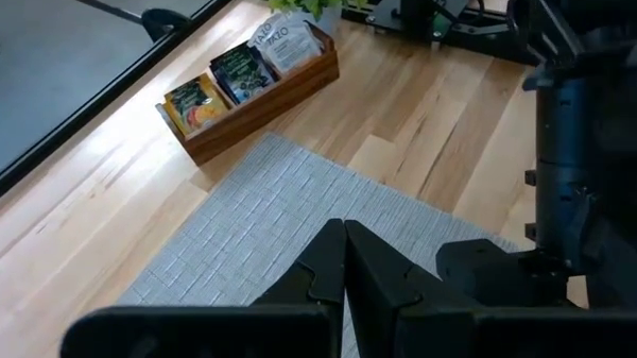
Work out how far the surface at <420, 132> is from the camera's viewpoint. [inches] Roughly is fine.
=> The surface at <420, 132> sits about 17 in away.
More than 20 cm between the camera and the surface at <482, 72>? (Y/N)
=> Y
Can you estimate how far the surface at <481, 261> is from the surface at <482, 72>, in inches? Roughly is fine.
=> They're about 14 in apart.
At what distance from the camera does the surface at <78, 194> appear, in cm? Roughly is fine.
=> It's 46 cm away.
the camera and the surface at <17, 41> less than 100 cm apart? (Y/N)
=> N
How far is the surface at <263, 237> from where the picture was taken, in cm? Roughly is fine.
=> It's about 39 cm away.
